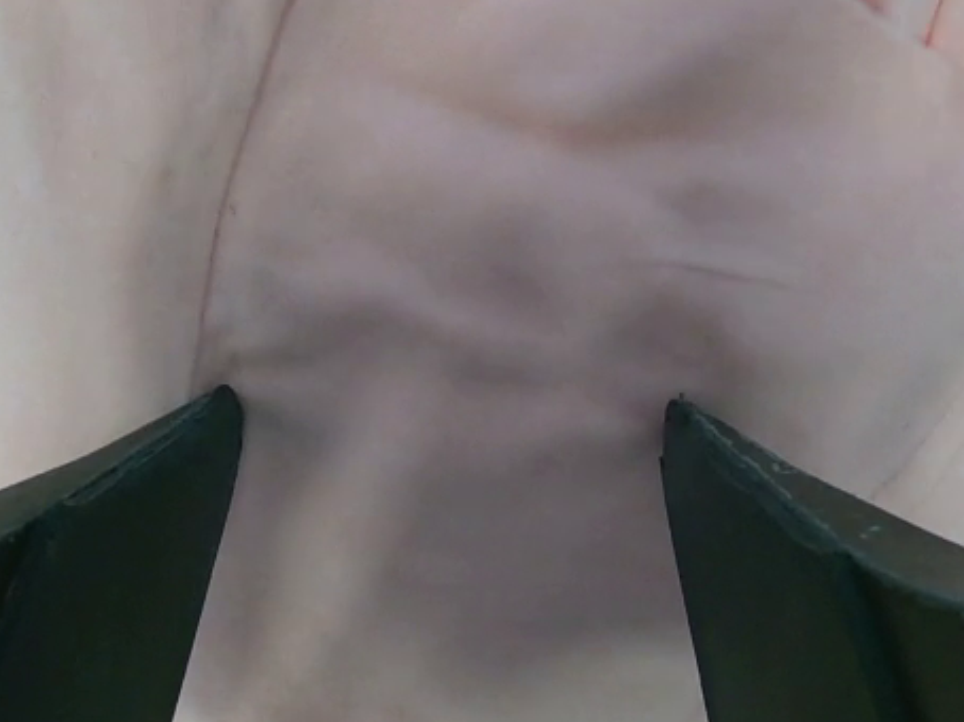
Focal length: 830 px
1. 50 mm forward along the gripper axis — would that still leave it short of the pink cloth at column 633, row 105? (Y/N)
N
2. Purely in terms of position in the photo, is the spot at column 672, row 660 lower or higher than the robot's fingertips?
lower
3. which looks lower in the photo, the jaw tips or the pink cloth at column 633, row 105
the jaw tips
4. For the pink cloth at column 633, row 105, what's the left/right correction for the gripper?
right by 3.1 cm
